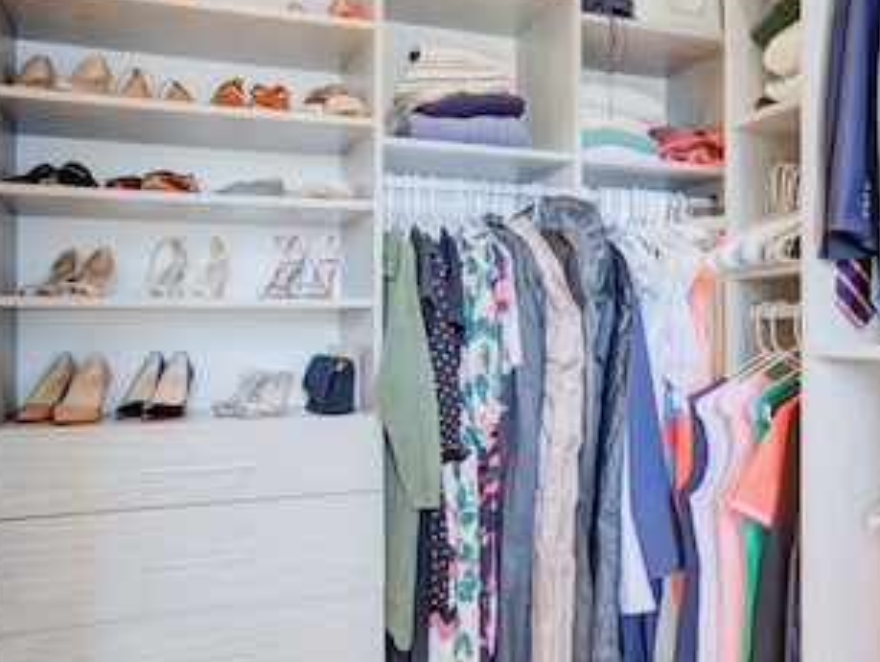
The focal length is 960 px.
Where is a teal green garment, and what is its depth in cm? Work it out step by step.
Pixel: (404, 433)
Edges: (404, 231), (404, 649)
Size in the image = 649 − 231 = 418 px
Real size ≈ 78.9 cm
Distance = focal length × real size ÷ size in the image = 960 × 78.9 ÷ 418 = 181.2 cm
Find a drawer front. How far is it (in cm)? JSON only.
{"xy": [176, 464], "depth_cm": 173.7}
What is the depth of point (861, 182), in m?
1.379
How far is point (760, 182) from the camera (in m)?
1.884
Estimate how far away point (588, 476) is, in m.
1.854
